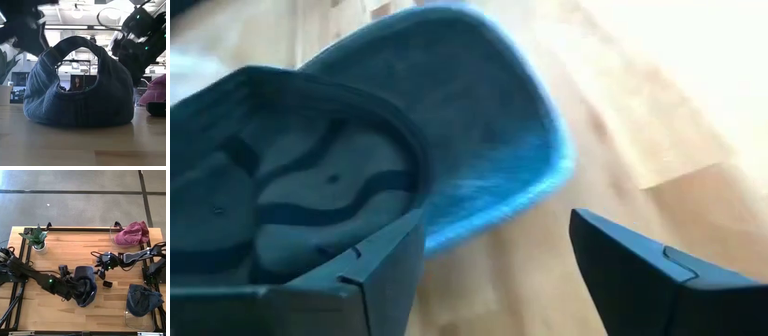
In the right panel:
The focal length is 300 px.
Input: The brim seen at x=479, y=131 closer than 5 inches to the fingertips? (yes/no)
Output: yes
